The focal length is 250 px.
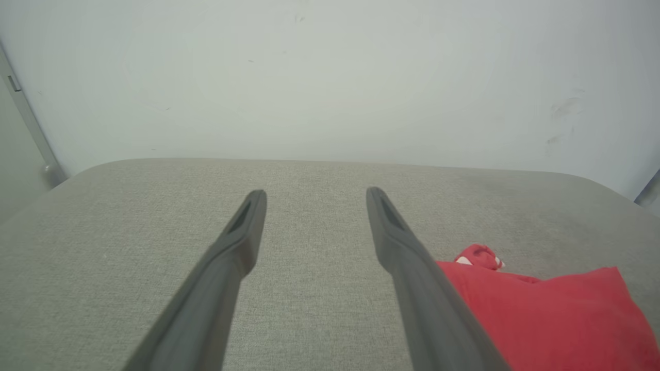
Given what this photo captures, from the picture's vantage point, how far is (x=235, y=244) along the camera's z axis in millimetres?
74

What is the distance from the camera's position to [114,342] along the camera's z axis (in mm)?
201

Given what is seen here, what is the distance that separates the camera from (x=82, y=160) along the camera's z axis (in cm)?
69.0

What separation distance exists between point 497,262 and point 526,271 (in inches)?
3.15

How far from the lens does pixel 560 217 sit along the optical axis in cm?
39.1

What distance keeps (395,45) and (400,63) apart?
43mm

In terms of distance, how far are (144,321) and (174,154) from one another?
57.3cm

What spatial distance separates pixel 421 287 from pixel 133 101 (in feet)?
2.545

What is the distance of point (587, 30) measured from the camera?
0.598m

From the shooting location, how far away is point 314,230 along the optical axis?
325 millimetres

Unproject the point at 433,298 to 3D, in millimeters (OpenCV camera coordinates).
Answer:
(26, 30, 61)

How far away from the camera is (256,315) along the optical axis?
0.229 meters

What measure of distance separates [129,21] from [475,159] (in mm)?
944

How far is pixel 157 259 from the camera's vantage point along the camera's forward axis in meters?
0.273

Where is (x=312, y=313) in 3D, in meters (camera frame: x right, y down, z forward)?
(-0.015, 0.129, 0.236)

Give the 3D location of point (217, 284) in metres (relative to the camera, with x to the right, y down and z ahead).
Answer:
(-0.028, 0.027, 0.063)

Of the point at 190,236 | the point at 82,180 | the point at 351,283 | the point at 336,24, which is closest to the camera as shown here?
the point at 351,283

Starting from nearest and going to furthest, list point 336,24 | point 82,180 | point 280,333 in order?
point 280,333
point 82,180
point 336,24

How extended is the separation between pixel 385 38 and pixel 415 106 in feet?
0.605

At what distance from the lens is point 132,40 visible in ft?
1.789

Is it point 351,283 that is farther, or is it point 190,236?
point 190,236

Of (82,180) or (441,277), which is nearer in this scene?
(441,277)

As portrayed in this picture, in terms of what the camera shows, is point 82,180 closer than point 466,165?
Yes
